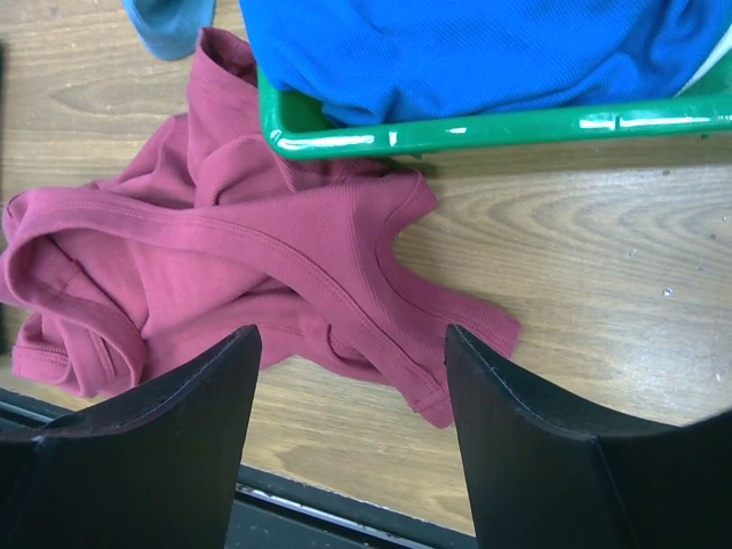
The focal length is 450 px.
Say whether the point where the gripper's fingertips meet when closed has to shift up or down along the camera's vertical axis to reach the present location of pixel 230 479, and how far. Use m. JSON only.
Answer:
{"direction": "down", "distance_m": 0.034}

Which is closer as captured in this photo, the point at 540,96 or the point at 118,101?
the point at 540,96

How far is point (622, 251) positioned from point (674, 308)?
3.6 centimetres

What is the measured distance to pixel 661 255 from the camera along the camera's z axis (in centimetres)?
21.0

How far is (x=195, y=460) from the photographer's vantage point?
3.71 inches

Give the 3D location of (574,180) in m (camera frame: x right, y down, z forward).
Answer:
(0.101, -0.047, 0.219)

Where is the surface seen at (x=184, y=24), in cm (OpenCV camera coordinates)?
(-11.3, -15.4, 27.1)

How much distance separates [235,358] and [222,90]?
0.518ft

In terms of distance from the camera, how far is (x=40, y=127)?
340 mm

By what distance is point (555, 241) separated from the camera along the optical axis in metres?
0.23

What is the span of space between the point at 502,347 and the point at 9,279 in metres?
0.27

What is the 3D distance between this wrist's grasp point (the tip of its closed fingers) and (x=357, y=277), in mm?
62

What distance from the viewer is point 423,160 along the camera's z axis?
0.798 ft

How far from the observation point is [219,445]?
0.355ft

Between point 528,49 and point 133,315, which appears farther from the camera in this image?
point 133,315

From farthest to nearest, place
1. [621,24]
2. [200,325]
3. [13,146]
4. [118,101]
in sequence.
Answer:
[13,146], [118,101], [200,325], [621,24]

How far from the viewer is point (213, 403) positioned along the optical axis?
0.10 m

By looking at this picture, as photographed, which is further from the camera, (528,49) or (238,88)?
(238,88)

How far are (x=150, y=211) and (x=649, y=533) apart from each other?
26.4cm

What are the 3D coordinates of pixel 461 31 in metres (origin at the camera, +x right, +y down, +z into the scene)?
(0.038, -0.101, 0.184)

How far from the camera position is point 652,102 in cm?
15.3

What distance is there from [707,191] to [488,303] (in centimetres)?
11.0

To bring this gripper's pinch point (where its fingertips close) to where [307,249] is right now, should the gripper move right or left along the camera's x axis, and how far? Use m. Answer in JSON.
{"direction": "left", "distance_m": 0.024}

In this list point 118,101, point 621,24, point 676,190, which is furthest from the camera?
point 118,101

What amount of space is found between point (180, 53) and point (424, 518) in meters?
0.33

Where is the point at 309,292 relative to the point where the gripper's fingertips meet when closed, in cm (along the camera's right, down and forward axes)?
(-2.3, -1.2, 7.0)

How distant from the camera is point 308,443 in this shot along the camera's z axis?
11.49 inches
